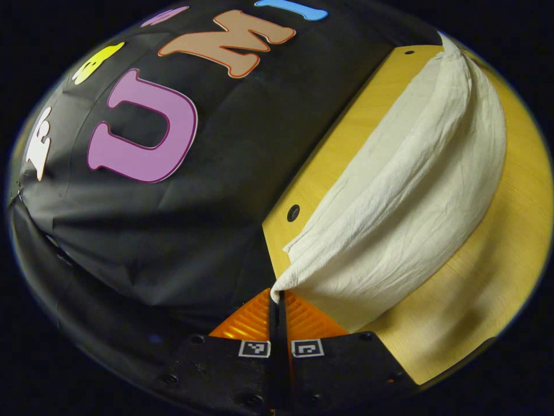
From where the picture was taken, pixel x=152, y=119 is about 296mm away.
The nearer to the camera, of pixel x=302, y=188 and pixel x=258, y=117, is pixel x=258, y=117.
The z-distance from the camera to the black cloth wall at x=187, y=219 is 456mm.
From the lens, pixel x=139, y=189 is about 364mm away.
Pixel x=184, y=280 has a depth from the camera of 496mm.
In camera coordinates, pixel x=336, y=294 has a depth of 132mm.
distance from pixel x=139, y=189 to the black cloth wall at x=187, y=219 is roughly 162mm
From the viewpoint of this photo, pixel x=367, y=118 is 371mm away.
